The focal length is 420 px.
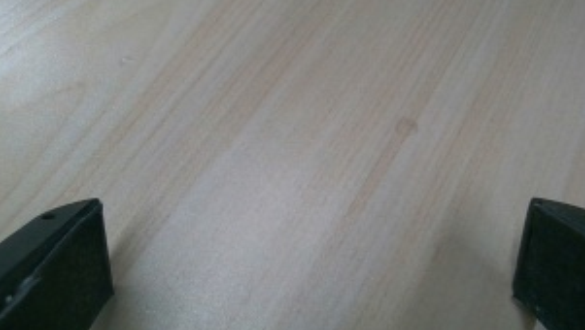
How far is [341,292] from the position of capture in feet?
0.323

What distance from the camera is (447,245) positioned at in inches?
4.14

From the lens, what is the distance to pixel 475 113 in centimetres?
12.5

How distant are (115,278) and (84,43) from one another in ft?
0.259

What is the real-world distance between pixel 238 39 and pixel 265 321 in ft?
0.287

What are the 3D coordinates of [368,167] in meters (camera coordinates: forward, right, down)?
(0.115, 0.020, 0.001)

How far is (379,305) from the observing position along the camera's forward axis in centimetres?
9.7

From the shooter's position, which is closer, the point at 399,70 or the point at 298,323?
the point at 298,323

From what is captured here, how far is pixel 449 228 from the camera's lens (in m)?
0.107

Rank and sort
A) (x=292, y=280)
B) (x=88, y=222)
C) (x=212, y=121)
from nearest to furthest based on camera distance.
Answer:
(x=88, y=222) < (x=292, y=280) < (x=212, y=121)

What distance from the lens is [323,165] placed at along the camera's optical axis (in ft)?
0.378

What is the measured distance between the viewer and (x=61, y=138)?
0.379 feet

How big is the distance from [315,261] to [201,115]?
0.053m

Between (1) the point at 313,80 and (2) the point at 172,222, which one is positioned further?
(1) the point at 313,80

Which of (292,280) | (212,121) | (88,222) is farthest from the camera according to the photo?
(212,121)

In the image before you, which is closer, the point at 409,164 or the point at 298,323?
the point at 298,323

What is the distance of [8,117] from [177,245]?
6.6cm

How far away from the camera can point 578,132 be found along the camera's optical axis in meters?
0.123

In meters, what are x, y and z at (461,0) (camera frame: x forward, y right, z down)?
(0.149, 0.057, -0.056)

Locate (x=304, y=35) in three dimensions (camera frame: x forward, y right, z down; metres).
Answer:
(0.139, 0.004, -0.041)

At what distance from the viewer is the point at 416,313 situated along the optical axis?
0.318 feet
